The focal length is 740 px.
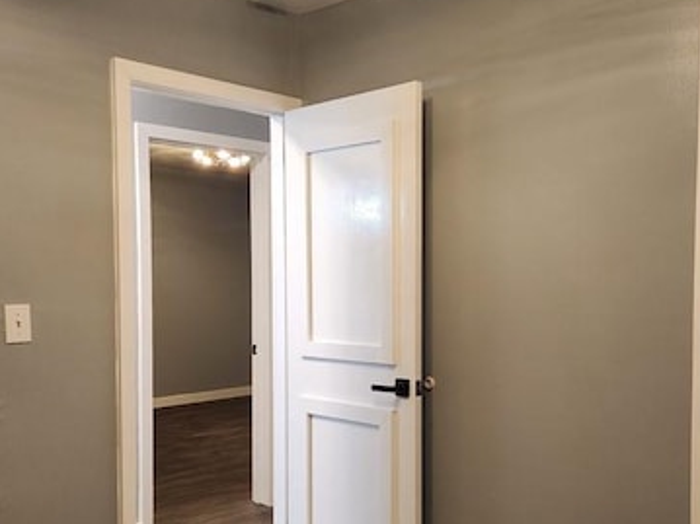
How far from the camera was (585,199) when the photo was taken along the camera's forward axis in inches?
93.5

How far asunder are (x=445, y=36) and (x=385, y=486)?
5.61 feet

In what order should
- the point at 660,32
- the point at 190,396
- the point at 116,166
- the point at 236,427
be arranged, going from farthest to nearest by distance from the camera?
1. the point at 190,396
2. the point at 236,427
3. the point at 116,166
4. the point at 660,32

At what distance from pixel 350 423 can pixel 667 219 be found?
1.42 m

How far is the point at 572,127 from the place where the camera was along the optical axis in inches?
95.3

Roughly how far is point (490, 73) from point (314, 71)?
917 mm

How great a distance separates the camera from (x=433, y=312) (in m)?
2.79

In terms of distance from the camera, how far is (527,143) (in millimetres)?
2537

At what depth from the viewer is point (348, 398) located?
292cm

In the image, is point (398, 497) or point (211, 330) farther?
point (211, 330)

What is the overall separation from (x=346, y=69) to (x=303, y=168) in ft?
1.49

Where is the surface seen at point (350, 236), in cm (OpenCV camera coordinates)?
(0, -10, 292)

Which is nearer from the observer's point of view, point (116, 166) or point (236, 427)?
point (116, 166)

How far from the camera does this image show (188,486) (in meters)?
4.89

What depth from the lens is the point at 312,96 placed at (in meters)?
3.29

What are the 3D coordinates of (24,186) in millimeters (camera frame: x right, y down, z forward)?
(-1064, -244, 2497)

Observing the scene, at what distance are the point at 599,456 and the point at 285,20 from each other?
2211mm

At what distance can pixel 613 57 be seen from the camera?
2.34 metres

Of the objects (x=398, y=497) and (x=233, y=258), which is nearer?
(x=398, y=497)

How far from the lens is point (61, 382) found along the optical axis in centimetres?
254

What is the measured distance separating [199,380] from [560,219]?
6725 mm

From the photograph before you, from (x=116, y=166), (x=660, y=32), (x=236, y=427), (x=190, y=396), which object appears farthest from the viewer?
(x=190, y=396)

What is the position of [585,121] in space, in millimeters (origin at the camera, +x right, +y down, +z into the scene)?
(765, -451, 2388)
